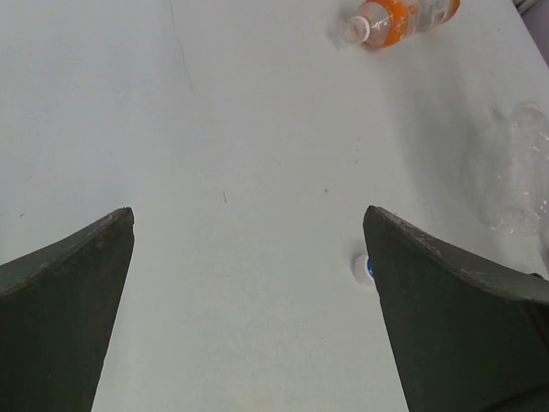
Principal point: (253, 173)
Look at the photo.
What is the position of the bottle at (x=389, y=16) expressed in the camera frame? Axes: x right, y down, z forward. Answer in centimeters. Answer: (16.2, -18.7, 46.6)
